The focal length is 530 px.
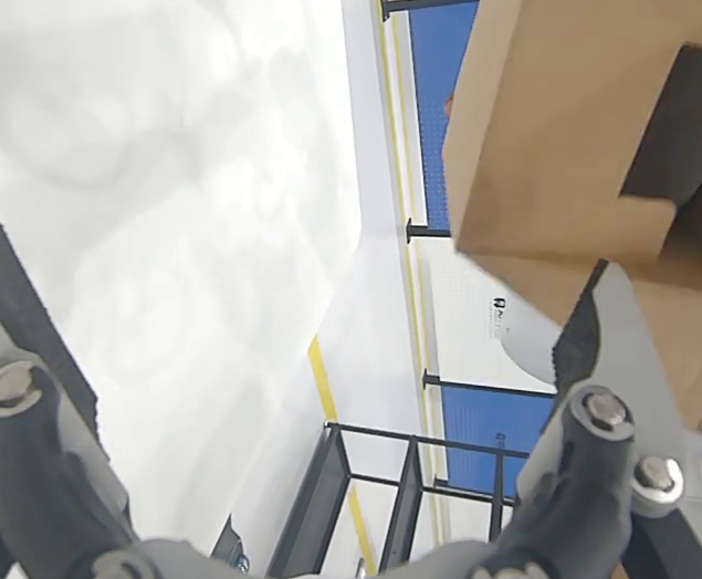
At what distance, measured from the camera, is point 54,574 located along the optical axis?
0.203 feet

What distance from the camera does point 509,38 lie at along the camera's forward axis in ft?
0.384

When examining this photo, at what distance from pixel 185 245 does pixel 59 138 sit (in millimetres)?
118

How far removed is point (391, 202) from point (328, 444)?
5.168 ft

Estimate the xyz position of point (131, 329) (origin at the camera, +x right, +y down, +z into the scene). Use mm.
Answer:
(-123, 23, 292)

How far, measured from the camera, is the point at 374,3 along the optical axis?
8.996 ft

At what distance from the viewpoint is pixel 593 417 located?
0.087 m

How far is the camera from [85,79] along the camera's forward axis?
9.33 inches

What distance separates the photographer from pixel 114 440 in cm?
28.9

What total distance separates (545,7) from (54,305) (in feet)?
0.750

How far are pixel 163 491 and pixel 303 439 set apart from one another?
6.107ft

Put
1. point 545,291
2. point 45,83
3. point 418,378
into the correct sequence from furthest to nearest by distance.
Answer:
point 418,378 → point 45,83 → point 545,291

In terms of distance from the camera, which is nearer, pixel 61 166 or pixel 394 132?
pixel 61 166

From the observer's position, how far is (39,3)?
20.5 centimetres

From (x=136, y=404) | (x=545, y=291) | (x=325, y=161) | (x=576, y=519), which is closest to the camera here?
(x=576, y=519)

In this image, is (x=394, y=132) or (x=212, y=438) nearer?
(x=212, y=438)

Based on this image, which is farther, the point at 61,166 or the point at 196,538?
the point at 196,538

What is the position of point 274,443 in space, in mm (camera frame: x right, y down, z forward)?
(-272, 545, 1918)

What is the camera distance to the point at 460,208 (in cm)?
14.6

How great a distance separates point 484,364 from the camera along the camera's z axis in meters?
4.036

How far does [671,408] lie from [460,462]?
4117 mm

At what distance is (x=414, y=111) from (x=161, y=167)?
3.040m

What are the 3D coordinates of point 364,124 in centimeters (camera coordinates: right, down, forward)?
(7.0, -85.5, 269.2)
